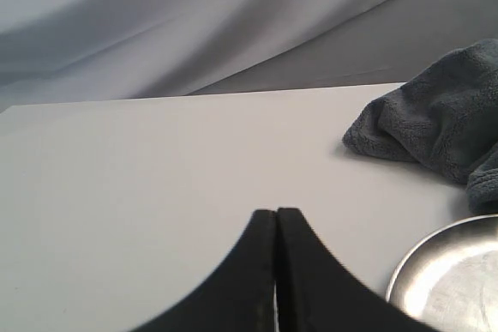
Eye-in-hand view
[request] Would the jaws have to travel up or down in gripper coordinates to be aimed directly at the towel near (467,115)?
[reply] down
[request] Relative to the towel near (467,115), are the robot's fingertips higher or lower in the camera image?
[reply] lower
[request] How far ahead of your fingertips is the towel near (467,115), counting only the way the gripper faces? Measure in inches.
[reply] 12.1
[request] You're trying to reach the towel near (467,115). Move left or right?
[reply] right
